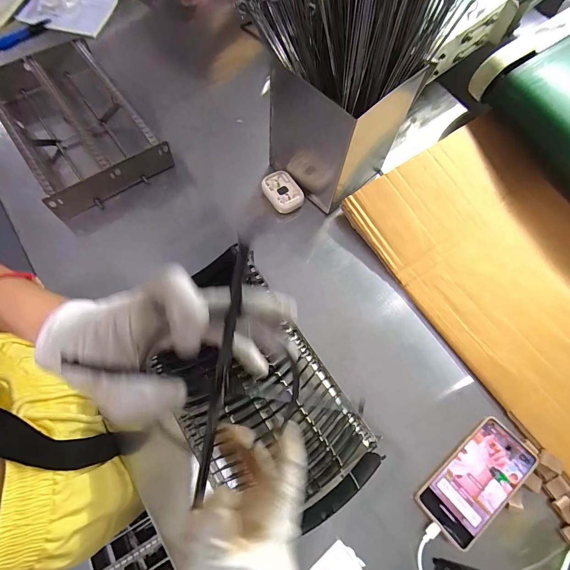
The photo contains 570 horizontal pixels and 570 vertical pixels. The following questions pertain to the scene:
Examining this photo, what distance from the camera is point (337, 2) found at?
422 mm

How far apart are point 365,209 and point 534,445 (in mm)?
417

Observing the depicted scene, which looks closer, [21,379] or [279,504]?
[279,504]

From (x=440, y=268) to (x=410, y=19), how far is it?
1.141ft

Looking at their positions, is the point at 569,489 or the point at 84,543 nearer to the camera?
the point at 84,543

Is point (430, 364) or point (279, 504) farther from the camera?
point (430, 364)

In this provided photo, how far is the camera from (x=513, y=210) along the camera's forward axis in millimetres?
607

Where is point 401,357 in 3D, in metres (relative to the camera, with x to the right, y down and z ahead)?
(0.176, 0.110, 0.517)

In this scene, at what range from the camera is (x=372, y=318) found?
539 millimetres

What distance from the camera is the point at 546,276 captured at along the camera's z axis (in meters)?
0.563

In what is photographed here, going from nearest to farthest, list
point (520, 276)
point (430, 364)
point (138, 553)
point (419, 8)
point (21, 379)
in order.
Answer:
point (21, 379) → point (419, 8) → point (430, 364) → point (520, 276) → point (138, 553)

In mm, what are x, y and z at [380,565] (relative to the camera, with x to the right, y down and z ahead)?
(223, 658, 802)

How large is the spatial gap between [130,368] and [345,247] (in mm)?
462

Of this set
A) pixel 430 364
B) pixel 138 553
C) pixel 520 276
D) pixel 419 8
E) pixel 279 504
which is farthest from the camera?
pixel 138 553

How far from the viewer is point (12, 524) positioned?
292 millimetres

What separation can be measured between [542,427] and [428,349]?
7.20 inches

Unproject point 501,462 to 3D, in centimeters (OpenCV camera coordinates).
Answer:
(28.8, 23.6, 45.5)

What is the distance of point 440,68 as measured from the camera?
26.14 inches

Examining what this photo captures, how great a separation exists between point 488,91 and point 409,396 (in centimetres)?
55.2

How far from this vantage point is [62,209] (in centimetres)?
54.4

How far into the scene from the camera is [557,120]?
1.898 ft

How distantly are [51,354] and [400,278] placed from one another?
488 mm

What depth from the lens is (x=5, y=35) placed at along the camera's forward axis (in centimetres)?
80.8
